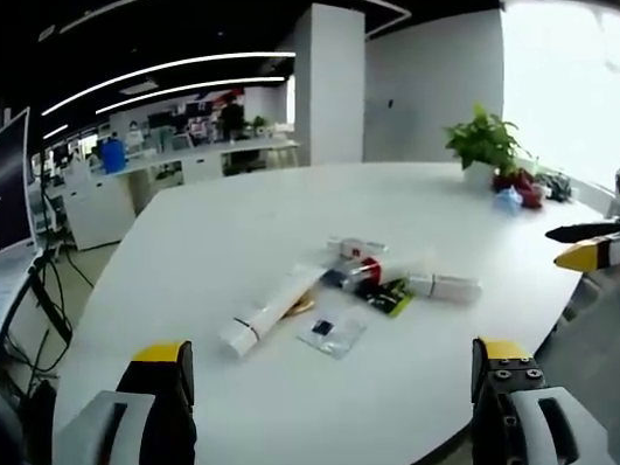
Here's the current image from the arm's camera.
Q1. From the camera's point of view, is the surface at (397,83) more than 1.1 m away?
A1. yes

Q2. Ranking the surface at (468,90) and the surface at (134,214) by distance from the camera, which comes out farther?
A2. the surface at (134,214)

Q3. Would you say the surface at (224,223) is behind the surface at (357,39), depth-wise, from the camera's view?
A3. no

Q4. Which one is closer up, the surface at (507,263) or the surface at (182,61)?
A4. the surface at (507,263)

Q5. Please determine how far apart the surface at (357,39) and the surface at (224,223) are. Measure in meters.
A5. around 2.90 m

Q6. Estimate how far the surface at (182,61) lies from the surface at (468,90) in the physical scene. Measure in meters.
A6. around 4.69 m

